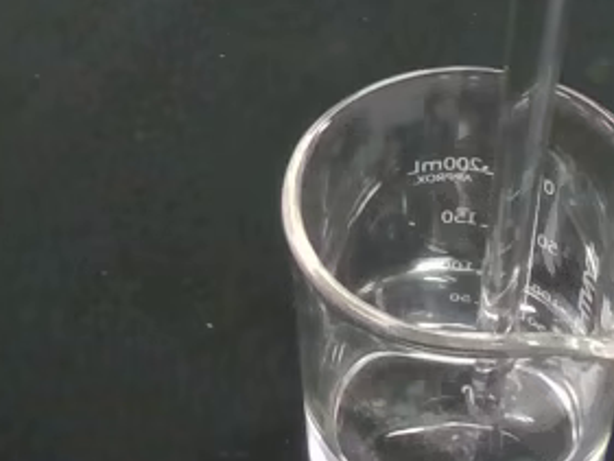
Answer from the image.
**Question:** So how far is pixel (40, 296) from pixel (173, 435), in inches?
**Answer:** 2.3 inches

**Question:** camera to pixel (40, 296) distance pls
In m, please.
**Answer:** 0.355 metres

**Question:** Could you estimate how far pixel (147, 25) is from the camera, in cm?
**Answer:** 42.3 centimetres

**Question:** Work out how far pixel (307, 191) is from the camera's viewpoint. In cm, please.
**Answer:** 25.1 centimetres

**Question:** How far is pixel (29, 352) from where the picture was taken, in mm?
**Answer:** 344 millimetres

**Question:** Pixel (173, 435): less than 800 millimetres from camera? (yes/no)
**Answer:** Yes

